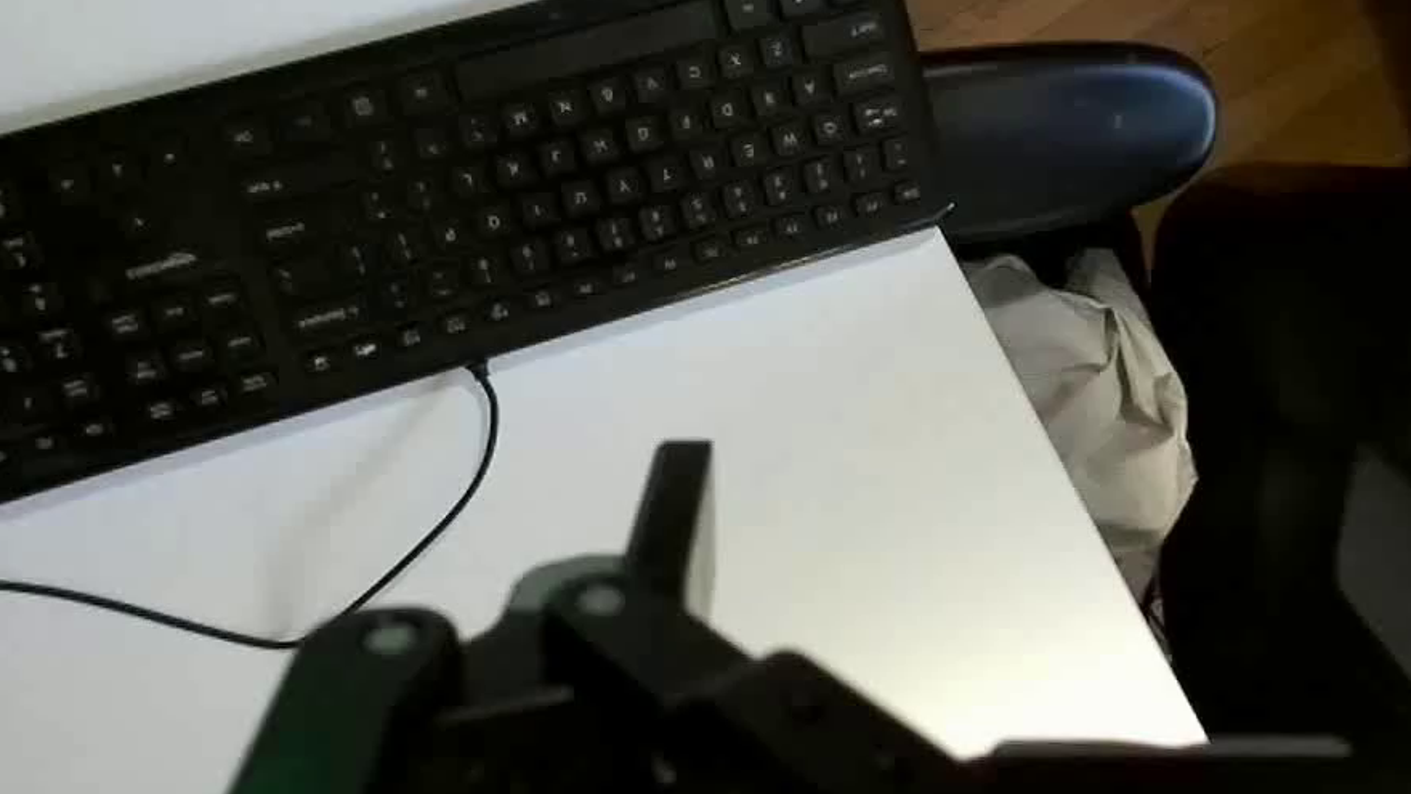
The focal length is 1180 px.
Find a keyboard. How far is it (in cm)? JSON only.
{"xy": [111, 284], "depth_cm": 47.3}
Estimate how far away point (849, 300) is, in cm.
56.6
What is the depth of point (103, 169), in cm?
46.3
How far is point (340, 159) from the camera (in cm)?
48.2
